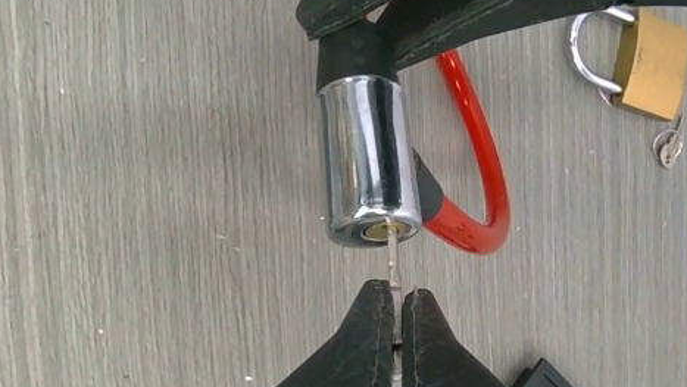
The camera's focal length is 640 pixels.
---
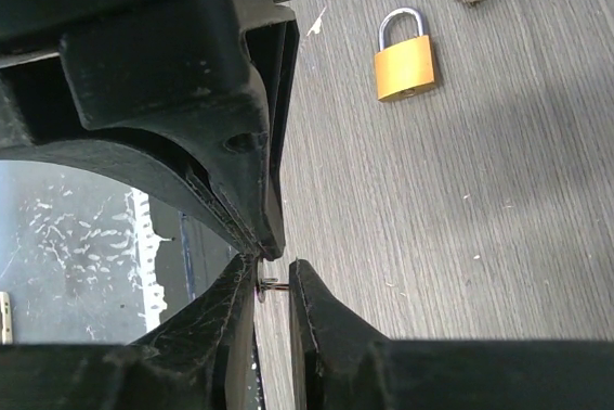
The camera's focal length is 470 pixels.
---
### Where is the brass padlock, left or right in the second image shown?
Right

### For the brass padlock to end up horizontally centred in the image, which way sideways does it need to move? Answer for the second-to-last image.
Left

